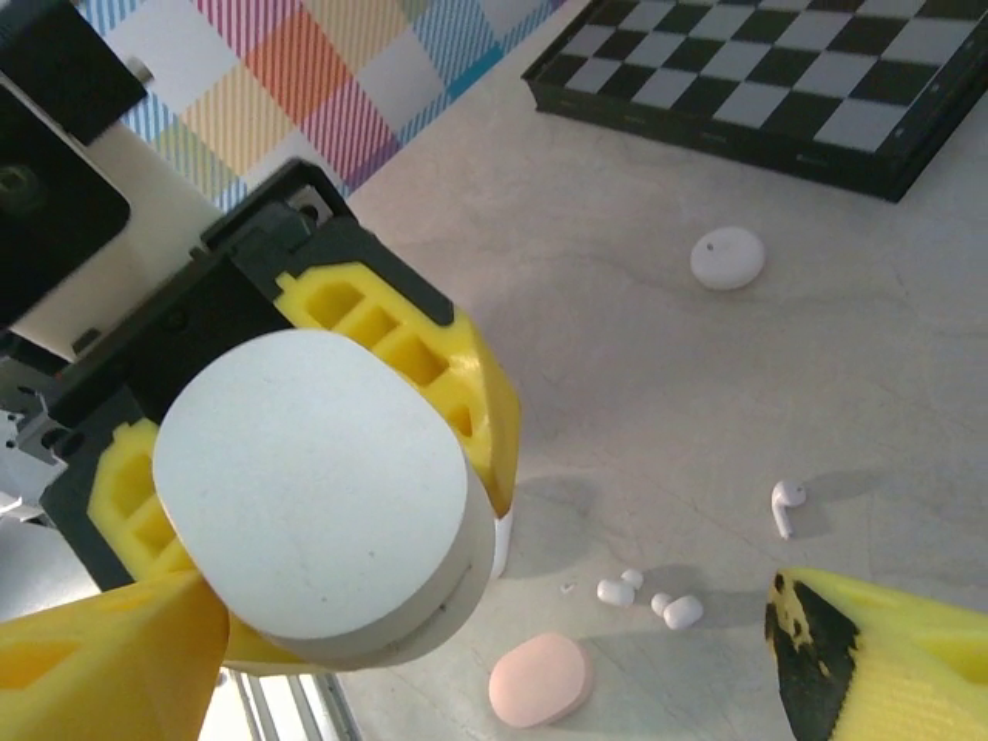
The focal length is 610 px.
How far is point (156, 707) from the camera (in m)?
0.075
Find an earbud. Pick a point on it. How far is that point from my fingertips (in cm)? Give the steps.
Where the fingertips would meet: pixel (496, 601), depth ~ 9.3 cm
Earbud: pixel (788, 494), depth ~ 33.7 cm
Forward = object depth - fingertip depth = 33.7 - 9.3 = 24.4 cm
Right of the fingertips ~ 16.7 cm
Down from the fingertips ~ 3.3 cm
Distance = sqrt(forward**2 + right**2 + down**2) = sqrt(24.4**2 + 16.7**2 + 3.3**2) = 29.8 cm
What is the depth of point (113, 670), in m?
0.067
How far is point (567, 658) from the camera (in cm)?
33.2
